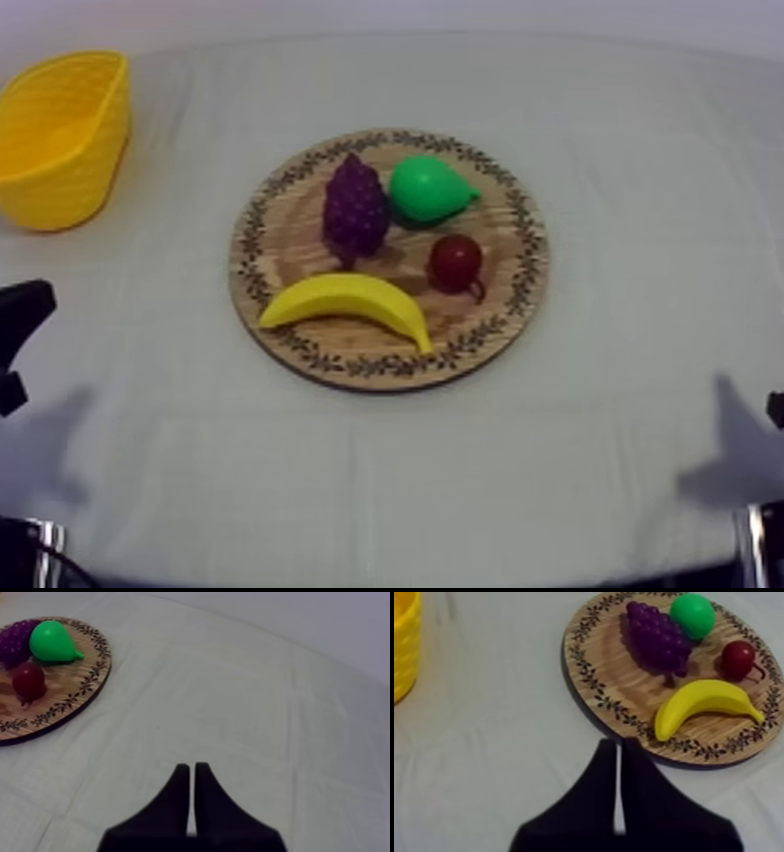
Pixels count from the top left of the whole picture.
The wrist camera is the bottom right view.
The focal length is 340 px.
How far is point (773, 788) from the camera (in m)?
0.358
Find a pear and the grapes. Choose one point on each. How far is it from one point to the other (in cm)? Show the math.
Pear: pixel (693, 614), depth ≈ 46.0 cm
Grapes: pixel (658, 637), depth ≈ 41.7 cm
Gap across the image ≈ 7.0 cm
Depth gap = 46.0 - 41.7 = 4.3 cm
Total distance = √(gap across the image² + depth gap²) = √(7.0² + 4.3²) = 8.2 cm
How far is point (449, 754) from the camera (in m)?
0.320
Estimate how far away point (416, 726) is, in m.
0.331
